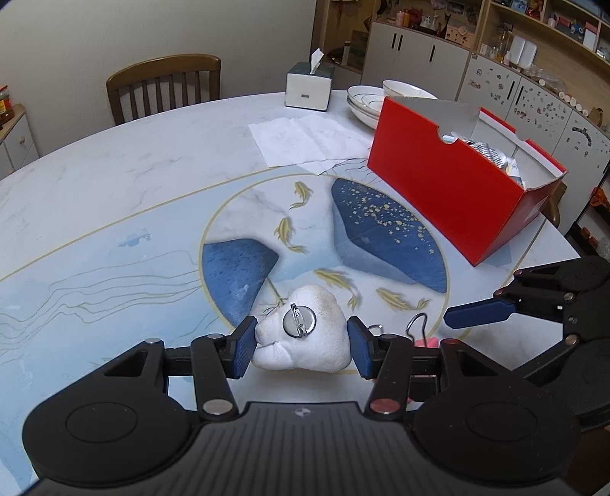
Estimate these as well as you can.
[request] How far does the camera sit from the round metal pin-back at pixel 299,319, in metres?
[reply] approx. 0.15 metres
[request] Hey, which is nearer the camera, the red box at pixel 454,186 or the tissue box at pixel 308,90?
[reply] the red box
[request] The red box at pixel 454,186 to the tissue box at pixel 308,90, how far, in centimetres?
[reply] approx. 36 centimetres
